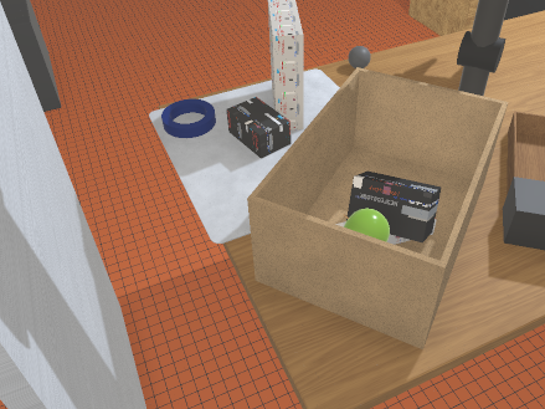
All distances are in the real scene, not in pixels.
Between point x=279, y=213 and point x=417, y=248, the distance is 0.279 meters.
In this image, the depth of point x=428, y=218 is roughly 0.773 meters.
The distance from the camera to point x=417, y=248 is 0.830 meters.
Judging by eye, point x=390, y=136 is 0.969 meters from the camera.
